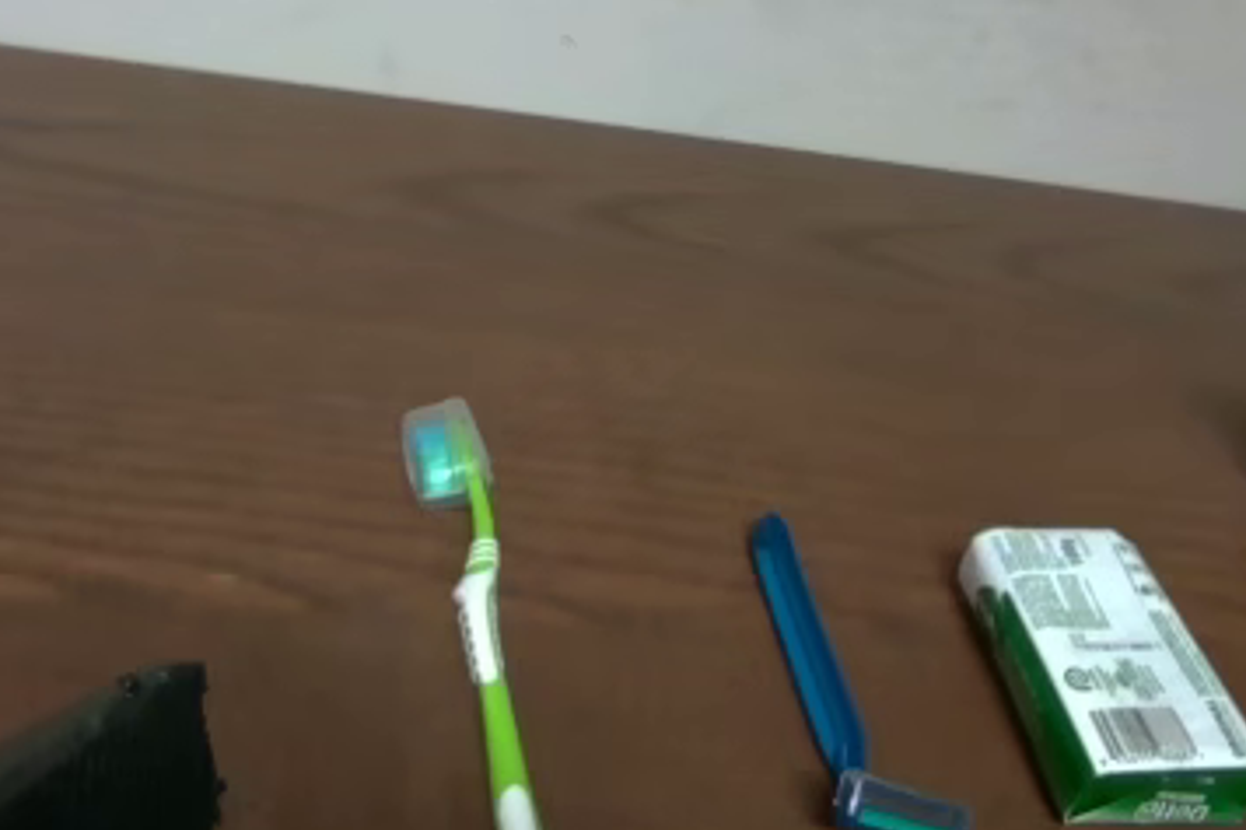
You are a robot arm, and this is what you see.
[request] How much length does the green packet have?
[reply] 87 mm
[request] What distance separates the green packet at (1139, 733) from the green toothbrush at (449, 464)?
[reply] 207 mm
